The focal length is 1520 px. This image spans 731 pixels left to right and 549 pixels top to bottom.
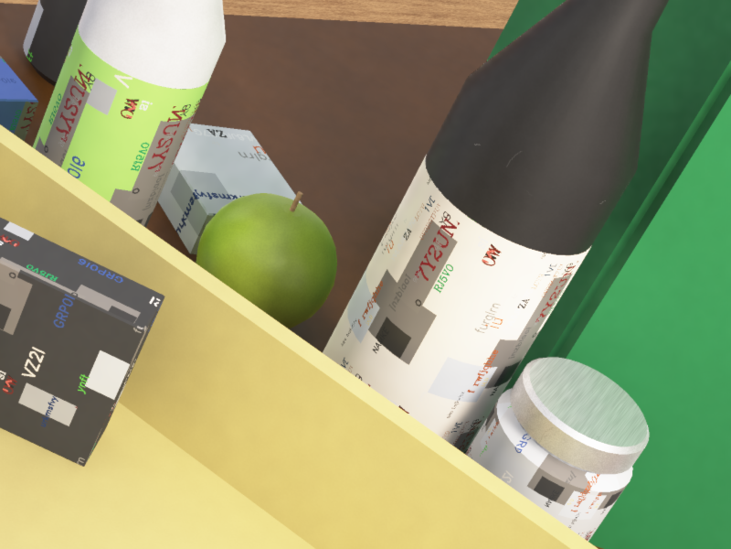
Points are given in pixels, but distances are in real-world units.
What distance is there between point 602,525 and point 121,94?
294 millimetres

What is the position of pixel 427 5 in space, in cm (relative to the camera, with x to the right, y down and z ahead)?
(16.3, -70.9, 401.5)

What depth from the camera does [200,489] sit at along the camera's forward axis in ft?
2.043

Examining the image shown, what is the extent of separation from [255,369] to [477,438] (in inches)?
3.76

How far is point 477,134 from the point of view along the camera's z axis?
577 millimetres

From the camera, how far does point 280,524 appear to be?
626mm

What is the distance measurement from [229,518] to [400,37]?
604 millimetres

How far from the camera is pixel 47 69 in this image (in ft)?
2.770

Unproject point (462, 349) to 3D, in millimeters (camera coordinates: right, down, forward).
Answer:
(39, 30, 609)

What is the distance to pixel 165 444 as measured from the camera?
0.636m

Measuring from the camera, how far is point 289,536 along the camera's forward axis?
0.622m

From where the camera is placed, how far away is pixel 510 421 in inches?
23.84

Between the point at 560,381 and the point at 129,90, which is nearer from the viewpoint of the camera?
the point at 560,381

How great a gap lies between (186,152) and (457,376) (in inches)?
9.82

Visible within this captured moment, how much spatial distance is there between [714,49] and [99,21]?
0.843ft

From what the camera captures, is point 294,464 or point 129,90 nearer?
point 294,464

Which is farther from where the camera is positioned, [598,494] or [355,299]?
[355,299]

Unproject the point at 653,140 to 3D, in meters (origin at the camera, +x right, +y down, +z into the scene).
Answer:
(0.120, -0.056, 0.635)

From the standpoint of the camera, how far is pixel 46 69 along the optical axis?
2.773ft

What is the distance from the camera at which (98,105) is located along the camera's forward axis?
66.1 centimetres

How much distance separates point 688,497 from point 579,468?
0.130 meters
